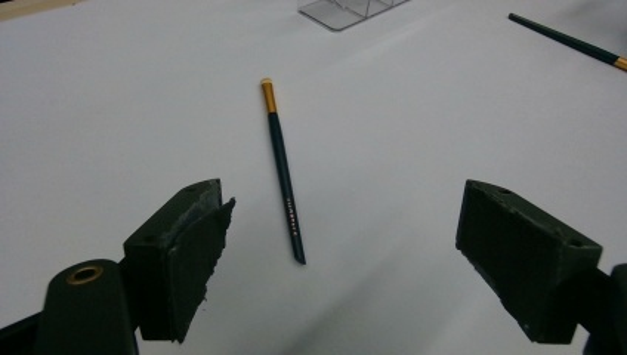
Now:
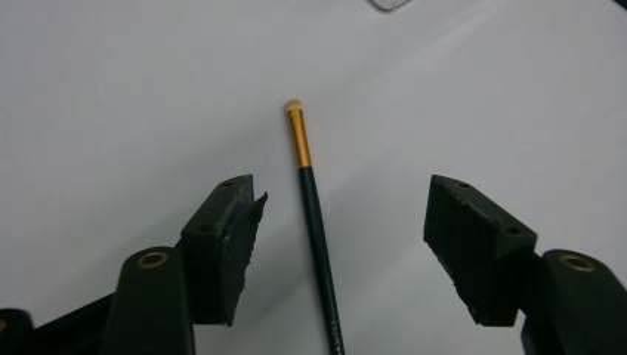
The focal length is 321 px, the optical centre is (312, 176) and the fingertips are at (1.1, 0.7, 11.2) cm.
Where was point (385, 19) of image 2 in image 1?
[336, 36]
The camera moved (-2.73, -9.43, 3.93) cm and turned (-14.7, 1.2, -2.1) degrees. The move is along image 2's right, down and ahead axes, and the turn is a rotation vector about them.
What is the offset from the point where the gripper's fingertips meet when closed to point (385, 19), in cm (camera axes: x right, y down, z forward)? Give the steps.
In image 1: (336, 36)
Lens distortion: small
With the camera's turn undone = (336, 36) rotated by (14.7, -1.2, 2.1) degrees = (340, -76)
Shift in y = -76 − 19 = -95 px
Pixels from centre = -76 − 176 = -252 px
Depth = (focal length × move down − pixels from centre × move ahead) / shift = (321 × (-9.43) − (-252) × 3.93) / (-95) = (-3027.03 − (-990.36)) / (-95) = -2036.67 / (-95) = 21.4 cm
Right of the camera = (x − centre x) × depth / focal length = (385 − 312) × 21.4 / 321 = 4.9 cm
Down from the camera = (y − centre y) × depth / focal length = (19 − 176) × 21.4 / 321 = -10.5 cm
From the fingertips = (right, down, depth) − fingertips = (4.9, -10.5, 21.4) − (1.1, 0.7, 11.2) = (3.8, -11.2, 10.2) cm
Between the fingers? no
